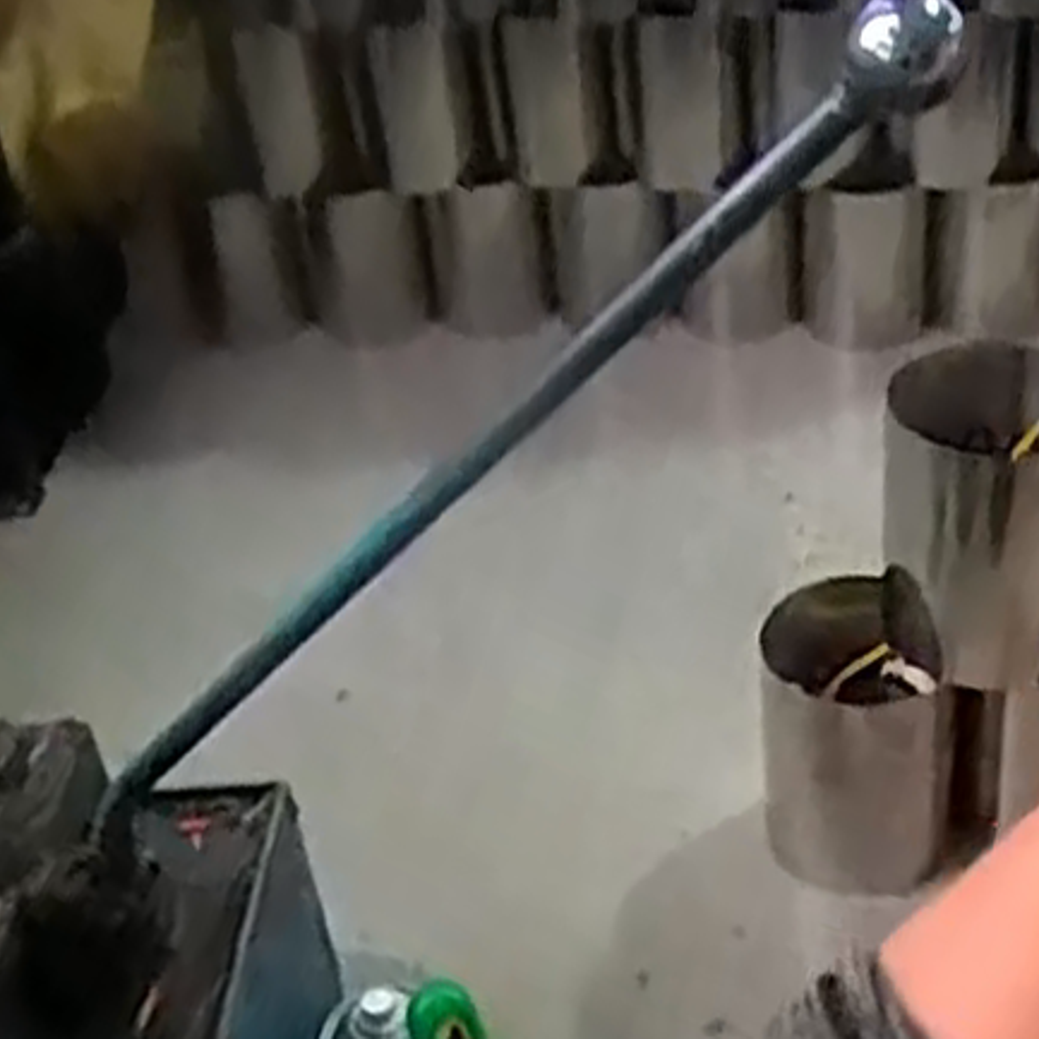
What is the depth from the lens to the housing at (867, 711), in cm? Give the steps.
Edges: (851, 573), (863, 896)
Real size across the line of sight ~ 19.7 cm
Size in the image = sqrt((863 - 851)**2 + (896 - 573)**2) = 323 px
Focal length ~ 1710 px
Distance from the camera = focal length * real size / size in the image = 1710 * 19.7 / 323 = 104.3 cm
